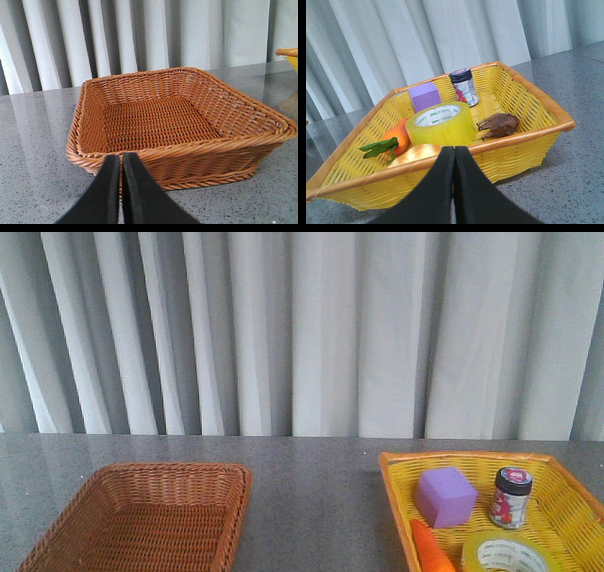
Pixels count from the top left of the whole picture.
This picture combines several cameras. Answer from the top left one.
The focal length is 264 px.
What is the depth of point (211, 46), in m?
0.719
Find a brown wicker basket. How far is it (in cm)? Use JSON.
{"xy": [169, 117], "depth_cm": 44.5}
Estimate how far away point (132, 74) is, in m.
0.531
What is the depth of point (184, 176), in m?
0.279
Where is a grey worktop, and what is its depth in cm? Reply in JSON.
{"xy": [7, 160], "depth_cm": 38.8}
